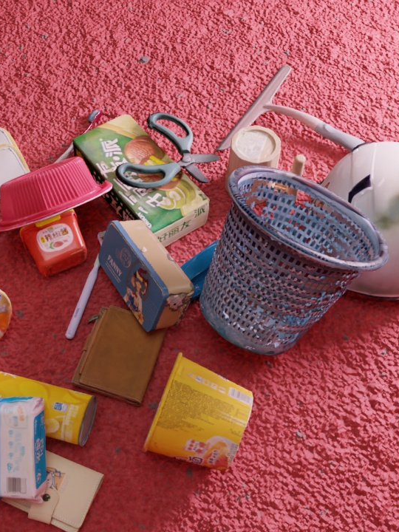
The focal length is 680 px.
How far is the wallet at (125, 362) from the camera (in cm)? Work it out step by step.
Edge pixels: (129, 311), (100, 394)
Physical size parallel to the image plane ≈ 12.6 cm
Size in the image = √((129 − 100)² + (394 − 311)²) = 88 px
Distance from the camera = focal length × physical size / size in the image = 680 × 12.6 / 88 = 97.4 cm
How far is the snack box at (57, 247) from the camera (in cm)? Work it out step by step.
Edge pixels: (25, 246), (79, 227)
Physical size parallel to the image plane ≈ 8.9 cm
Size in the image = √((79 − 25)² + (246 − 227)²) = 57 px
Distance from the camera = focal length × physical size / size in the image = 680 × 8.9 / 57 = 106.2 cm
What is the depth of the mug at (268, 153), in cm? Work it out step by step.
Edge pixels: (228, 158), (306, 158)
Physical size parallel to the image plane ≈ 12.6 cm
Size in the image = 306 − 228 = 78 px
Distance from the camera = focal length × physical size / size in the image = 680 × 12.6 / 78 = 109.8 cm
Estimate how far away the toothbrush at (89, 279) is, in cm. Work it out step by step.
Edge pixels: (105, 231), (69, 339)
Physical size parallel to the image plane ≈ 17.5 cm
Size in the image = √((105 − 69)² + (339 − 231)²) = 114 px
Distance from the camera = focal length × physical size / size in the image = 680 × 17.5 / 114 = 104.4 cm
